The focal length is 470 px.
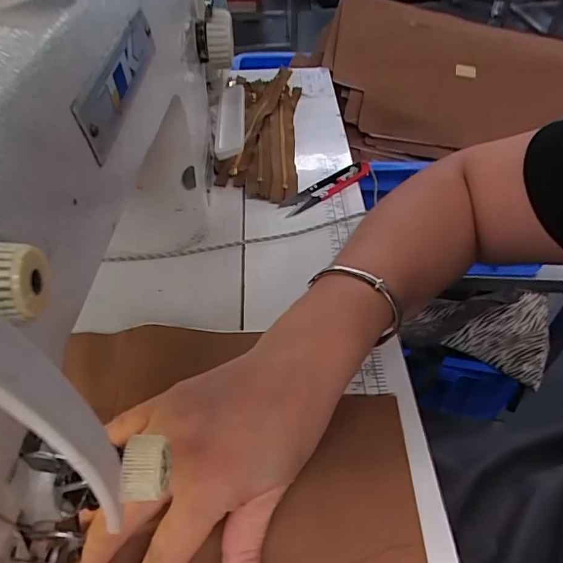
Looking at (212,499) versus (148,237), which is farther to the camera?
(148,237)

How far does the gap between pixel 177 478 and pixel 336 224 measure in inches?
10.64

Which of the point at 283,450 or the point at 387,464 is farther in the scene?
the point at 387,464

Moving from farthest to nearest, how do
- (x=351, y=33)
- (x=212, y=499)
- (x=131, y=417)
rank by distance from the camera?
(x=351, y=33)
(x=131, y=417)
(x=212, y=499)

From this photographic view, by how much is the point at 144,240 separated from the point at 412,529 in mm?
278

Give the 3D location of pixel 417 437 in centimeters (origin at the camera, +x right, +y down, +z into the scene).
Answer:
(8.2, 9.5, 28.4)

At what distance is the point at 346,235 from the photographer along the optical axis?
0.41 metres

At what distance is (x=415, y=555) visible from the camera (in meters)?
0.24

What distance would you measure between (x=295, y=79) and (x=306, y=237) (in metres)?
0.26

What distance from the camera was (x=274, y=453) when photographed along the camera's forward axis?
21.8cm

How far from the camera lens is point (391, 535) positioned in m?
0.24

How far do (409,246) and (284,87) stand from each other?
0.33 meters

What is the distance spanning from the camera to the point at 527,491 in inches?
16.09

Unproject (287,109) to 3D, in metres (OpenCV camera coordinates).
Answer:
(0.007, -0.199, 0.543)

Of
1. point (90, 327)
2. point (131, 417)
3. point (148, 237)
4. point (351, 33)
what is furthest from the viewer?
point (351, 33)

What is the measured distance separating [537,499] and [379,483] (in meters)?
0.23

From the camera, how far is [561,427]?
0.45 metres

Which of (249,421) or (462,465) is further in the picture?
(462,465)

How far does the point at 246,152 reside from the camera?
0.49 m

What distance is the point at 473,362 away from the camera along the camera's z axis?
2.601 ft

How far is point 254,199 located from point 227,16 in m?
0.15

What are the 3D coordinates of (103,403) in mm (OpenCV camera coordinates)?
(-111, 76, 287)

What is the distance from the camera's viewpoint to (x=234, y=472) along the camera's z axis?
206 mm
